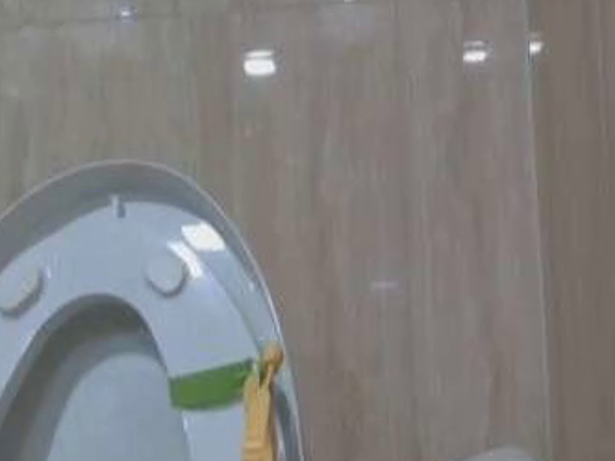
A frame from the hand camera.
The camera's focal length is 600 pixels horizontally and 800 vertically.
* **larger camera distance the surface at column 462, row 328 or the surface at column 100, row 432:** the surface at column 462, row 328
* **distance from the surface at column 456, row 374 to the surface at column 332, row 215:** 23.8 cm
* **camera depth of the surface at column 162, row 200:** 62.7 cm
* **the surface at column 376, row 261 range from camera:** 82.9 cm
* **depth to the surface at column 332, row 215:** 84.7 cm
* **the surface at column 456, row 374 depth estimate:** 79.1 cm
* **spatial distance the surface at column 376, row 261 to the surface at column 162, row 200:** 31.6 cm
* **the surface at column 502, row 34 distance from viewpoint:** 86.3 cm
